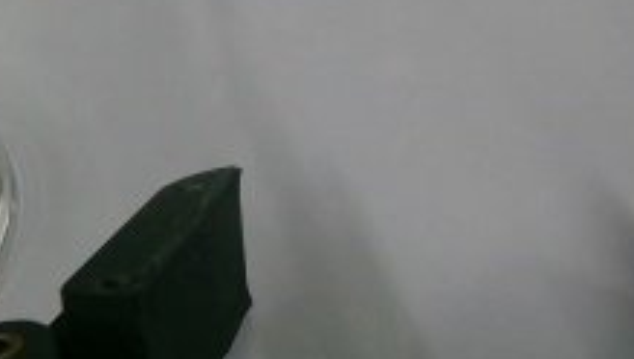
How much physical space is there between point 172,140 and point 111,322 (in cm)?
7.1

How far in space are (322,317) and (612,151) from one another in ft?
0.205

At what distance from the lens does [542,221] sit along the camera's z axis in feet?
0.363

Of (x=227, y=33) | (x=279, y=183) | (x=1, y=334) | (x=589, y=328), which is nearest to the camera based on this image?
(x=1, y=334)

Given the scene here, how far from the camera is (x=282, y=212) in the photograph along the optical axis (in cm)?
12.2

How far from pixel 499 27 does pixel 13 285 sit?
11.0 centimetres

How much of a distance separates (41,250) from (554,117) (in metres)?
0.102

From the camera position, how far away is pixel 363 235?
116 mm

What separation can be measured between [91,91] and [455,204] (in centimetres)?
8.4

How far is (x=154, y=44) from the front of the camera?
14.9cm

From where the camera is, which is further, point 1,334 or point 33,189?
point 33,189

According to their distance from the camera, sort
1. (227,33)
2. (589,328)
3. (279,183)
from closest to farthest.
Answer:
(589,328), (279,183), (227,33)

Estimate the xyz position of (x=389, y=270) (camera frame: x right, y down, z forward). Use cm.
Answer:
(1.3, 1.6, 11.2)

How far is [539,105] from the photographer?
122mm

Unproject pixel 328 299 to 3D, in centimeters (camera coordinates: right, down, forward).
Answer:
(0.2, 2.1, 11.2)

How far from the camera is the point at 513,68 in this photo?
0.419 ft

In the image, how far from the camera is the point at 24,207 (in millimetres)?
134

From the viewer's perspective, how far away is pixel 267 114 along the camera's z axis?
134mm

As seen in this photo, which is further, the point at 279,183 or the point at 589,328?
the point at 279,183

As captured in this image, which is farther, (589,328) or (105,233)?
(105,233)

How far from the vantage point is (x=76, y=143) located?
139mm

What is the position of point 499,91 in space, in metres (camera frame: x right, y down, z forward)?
(0.038, -0.018, 0.126)

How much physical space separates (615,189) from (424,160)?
0.036 metres
